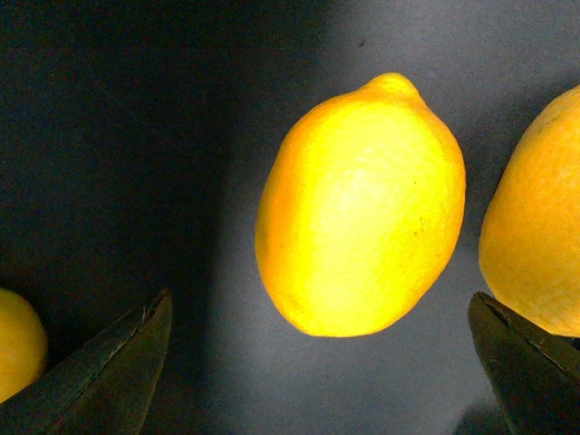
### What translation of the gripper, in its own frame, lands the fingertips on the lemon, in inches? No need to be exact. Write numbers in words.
right: zero inches, up: one inch, forward: zero inches

